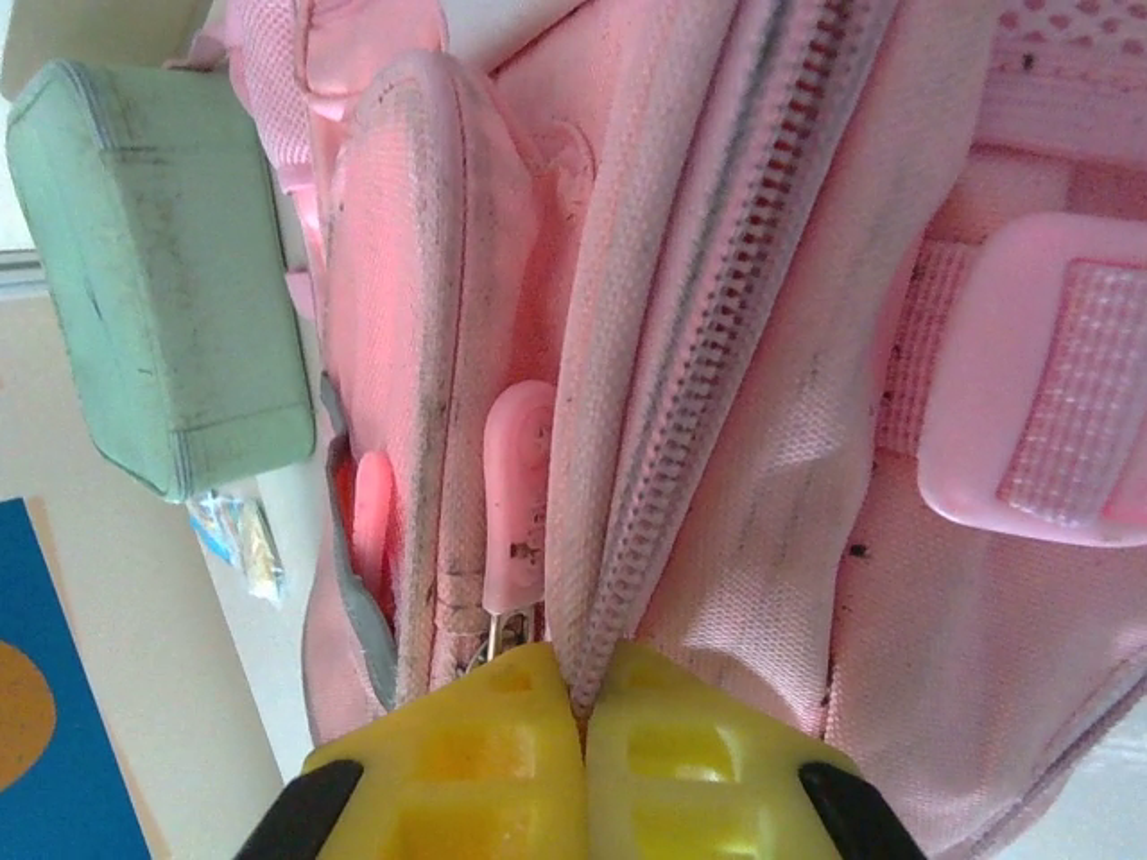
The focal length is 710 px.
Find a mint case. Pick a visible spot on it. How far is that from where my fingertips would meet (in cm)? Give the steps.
Where the fingertips would meet: at (580, 681), depth ~ 9.4 cm
Mint case: at (153, 269), depth ~ 38.8 cm
Ahead = object depth - fingertip depth = 38.8 - 9.4 = 29.4 cm
Right of the fingertips ~ -23.3 cm
Down from the fingertips ~ -12.3 cm
Distance = sqrt(ahead**2 + right**2 + down**2) = sqrt(29.4**2 + (-23.3)**2 + (-12.3)**2) = 39.5 cm
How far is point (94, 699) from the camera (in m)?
0.726
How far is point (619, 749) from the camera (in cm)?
6.7
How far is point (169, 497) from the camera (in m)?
0.436
